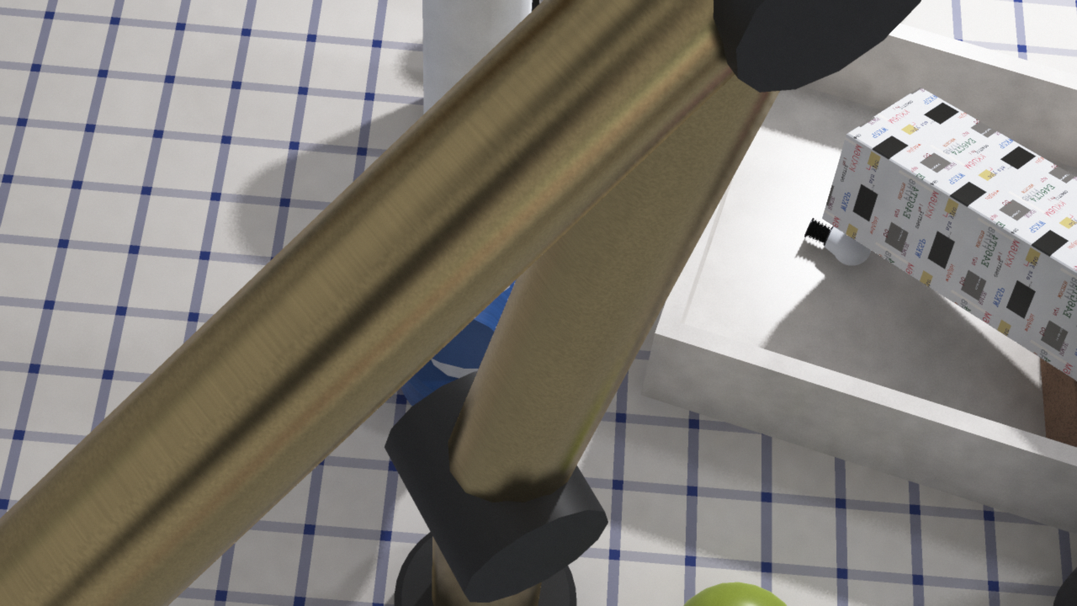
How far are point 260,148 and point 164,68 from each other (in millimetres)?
88

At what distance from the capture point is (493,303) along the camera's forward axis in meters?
0.938

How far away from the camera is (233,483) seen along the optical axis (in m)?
0.546

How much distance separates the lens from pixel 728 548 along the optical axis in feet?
3.304

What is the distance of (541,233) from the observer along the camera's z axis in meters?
0.544

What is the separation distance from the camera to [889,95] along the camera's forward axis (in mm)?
1146

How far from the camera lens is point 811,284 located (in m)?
1.092

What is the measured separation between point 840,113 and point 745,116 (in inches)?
23.15

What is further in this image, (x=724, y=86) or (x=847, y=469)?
(x=847, y=469)

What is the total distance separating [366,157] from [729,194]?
0.747 ft

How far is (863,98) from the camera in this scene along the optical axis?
115.7cm

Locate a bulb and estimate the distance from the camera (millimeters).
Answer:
(837, 243), 1087 millimeters

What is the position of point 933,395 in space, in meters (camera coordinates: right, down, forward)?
(0.232, 0.054, 1.059)

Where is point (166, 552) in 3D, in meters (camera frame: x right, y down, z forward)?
(-0.114, 0.076, 0.549)

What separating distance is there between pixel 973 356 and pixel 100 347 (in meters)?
0.515

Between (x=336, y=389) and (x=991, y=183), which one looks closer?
(x=336, y=389)

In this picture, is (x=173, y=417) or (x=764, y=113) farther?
(x=764, y=113)

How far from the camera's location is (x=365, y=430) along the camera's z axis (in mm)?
1030
